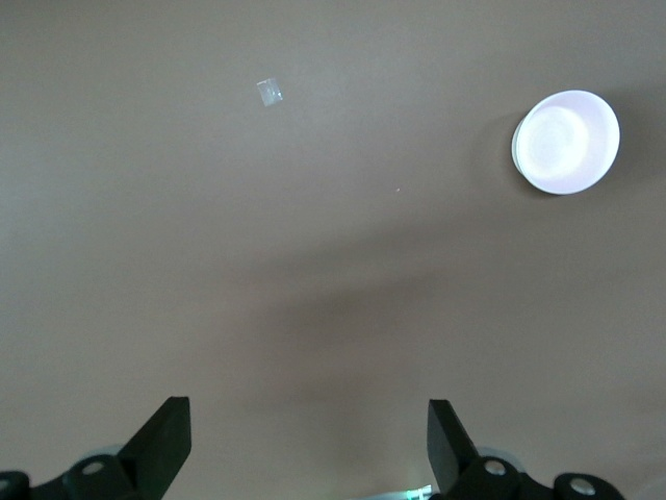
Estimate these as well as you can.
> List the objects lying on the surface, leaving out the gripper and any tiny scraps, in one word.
bowl
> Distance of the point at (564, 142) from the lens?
Approx. 50.4 centimetres
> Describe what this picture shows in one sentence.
A white bowl and a small clear, shiny scrap lie on a plain greyish-brown surface, with two black gripper fingers at the bottom edge.
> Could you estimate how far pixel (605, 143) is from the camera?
Approx. 48.4 centimetres
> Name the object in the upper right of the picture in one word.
bowl
